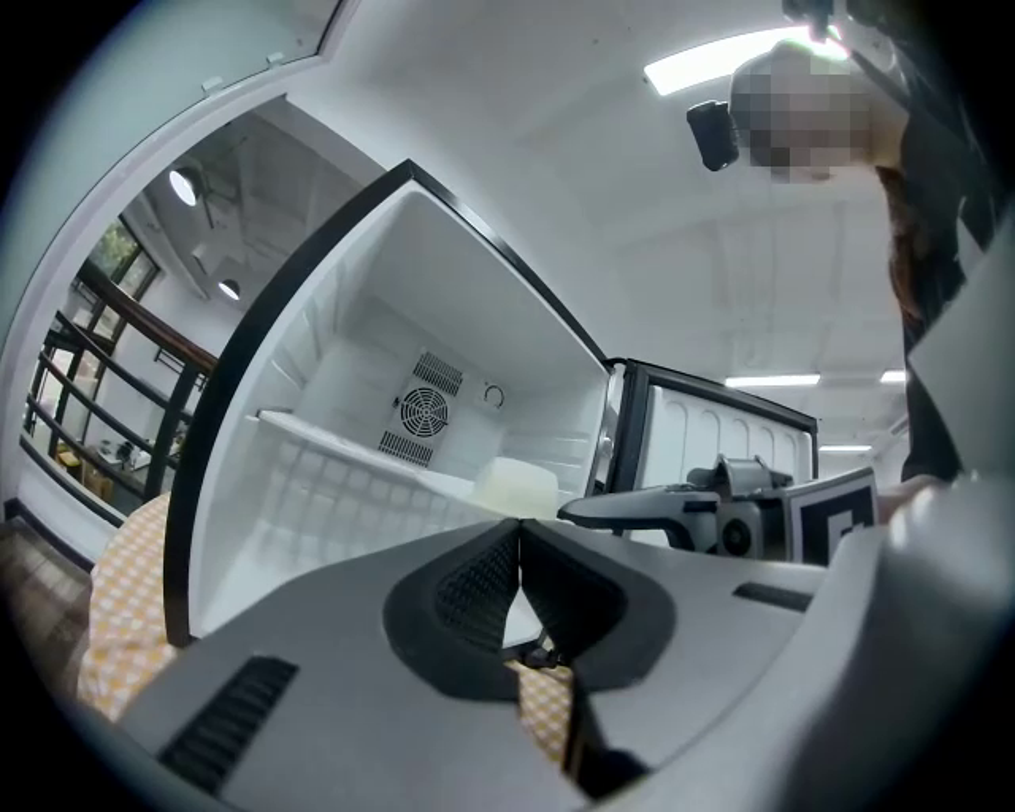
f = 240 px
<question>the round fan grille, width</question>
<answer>7.7cm</answer>
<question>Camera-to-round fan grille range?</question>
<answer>38.2cm</answer>
